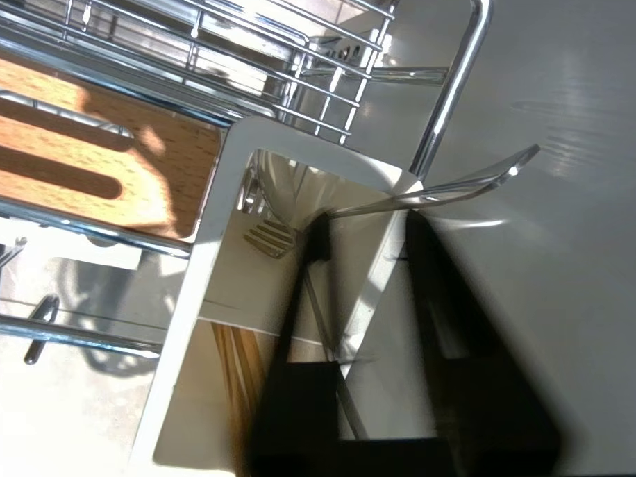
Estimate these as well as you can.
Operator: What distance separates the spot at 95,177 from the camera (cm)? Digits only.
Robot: 20.6
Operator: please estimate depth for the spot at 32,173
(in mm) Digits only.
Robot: 201
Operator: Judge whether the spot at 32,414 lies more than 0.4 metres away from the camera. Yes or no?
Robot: Yes.
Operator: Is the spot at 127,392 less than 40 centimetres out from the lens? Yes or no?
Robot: No.
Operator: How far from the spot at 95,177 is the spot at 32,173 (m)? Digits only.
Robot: 0.025
